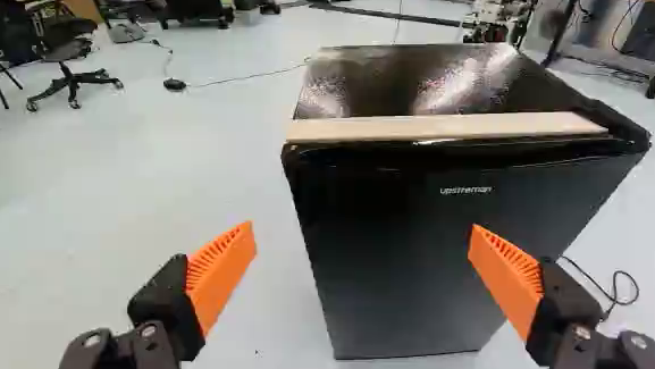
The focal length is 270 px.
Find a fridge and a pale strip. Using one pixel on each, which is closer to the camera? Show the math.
Fridge: pixel (405, 238), depth ~ 43.8 cm
Pale strip: pixel (445, 126), depth ~ 37.6 cm
Comparison: 37.6 < 43.8
Closer to the camera: pale strip
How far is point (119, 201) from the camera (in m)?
1.304
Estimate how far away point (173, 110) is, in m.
1.993
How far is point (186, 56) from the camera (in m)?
2.905
